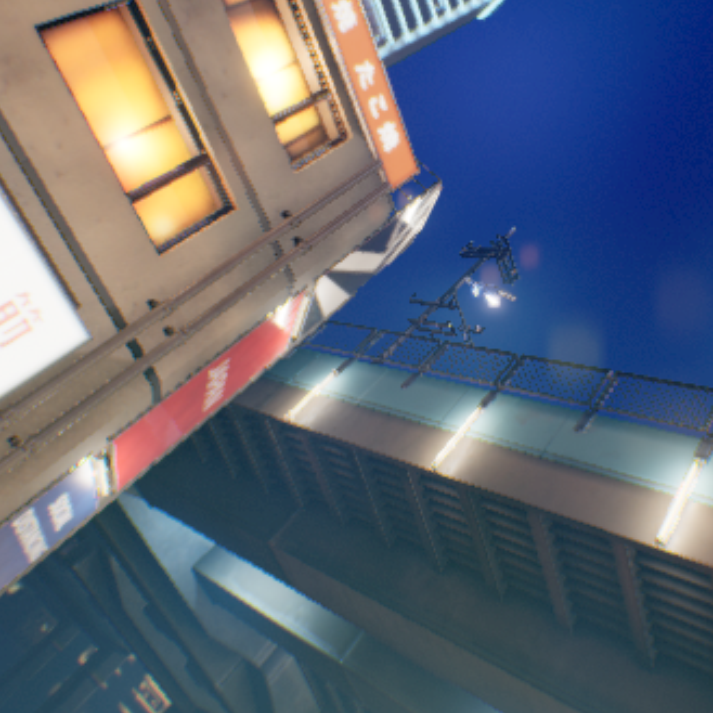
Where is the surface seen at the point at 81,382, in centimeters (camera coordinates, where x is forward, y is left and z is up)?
(1096, 394, -24)

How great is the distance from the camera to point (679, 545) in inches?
457

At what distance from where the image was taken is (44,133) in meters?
9.87

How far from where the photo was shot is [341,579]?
61.8 feet

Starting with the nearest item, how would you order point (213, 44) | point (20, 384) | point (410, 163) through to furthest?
point (20, 384)
point (213, 44)
point (410, 163)

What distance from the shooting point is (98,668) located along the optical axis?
223 ft

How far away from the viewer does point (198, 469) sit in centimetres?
2514

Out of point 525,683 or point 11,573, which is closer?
point 11,573

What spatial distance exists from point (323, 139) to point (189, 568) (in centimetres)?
2099

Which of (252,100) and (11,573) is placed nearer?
(252,100)

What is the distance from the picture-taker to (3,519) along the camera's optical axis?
1108 cm

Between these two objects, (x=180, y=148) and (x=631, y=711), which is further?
(x=631, y=711)

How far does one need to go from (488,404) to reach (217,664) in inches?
888

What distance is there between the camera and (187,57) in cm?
1095

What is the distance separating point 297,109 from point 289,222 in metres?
2.22

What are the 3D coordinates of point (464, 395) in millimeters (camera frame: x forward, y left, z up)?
(16844, -2676, -810)

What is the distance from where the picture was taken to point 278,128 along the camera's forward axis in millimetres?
13011

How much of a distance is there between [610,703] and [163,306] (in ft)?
35.6

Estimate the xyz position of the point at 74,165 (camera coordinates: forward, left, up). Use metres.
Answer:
(10.22, 4.00, 2.83)

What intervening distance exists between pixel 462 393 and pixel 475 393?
345mm

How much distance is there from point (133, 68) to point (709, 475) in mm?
12069

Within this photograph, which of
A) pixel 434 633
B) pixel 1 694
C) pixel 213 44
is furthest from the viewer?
pixel 1 694

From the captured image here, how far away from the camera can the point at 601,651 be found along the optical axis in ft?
47.8
